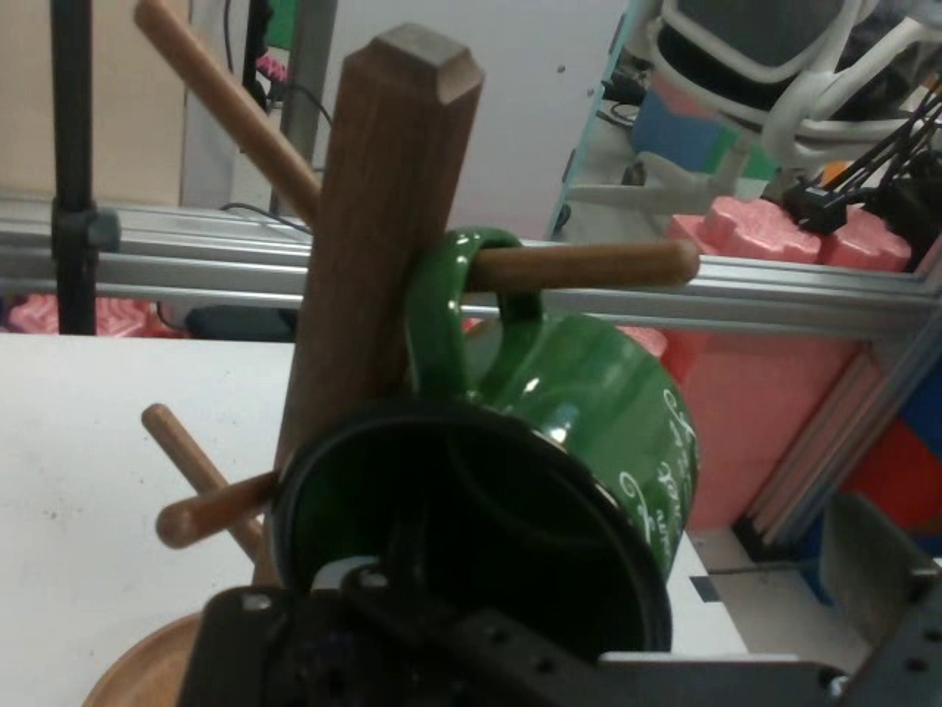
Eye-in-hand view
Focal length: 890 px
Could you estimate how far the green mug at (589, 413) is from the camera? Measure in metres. Roughly 0.189 metres.
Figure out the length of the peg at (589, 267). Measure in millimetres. Roughly 49 millimetres.
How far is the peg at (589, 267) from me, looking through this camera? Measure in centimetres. Roughly 17.9 centimetres.
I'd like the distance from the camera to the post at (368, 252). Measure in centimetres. Roughly 19.5 centimetres.
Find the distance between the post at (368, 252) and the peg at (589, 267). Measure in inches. Roughly 1.9 inches.
